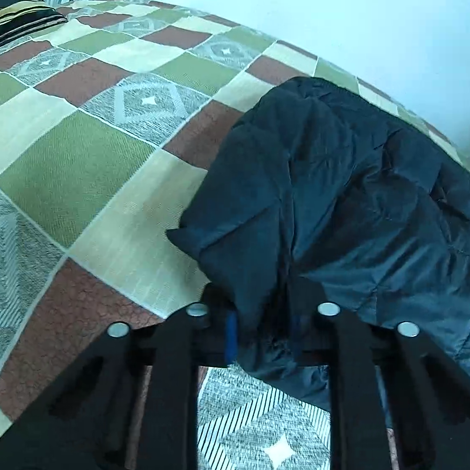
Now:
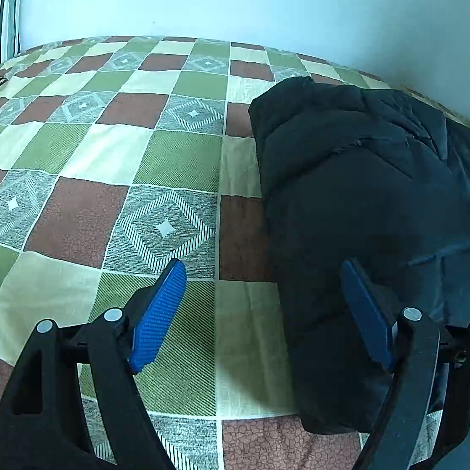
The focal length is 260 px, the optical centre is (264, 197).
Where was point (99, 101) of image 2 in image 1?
[178, 106]
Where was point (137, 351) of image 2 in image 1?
on the gripper
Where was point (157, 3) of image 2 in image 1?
out of view
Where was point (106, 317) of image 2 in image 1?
on the gripper
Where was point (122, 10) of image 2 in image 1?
out of view
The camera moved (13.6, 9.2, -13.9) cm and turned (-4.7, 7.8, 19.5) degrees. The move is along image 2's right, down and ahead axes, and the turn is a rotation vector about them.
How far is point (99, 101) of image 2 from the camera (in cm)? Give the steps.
In image 1: (178, 106)
Lens distortion: too large to triangulate
Depth ≈ 34.7 cm
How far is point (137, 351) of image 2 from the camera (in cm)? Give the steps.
In image 1: it moves with the camera, so can't triangulate
Depth ≈ 6.1 cm
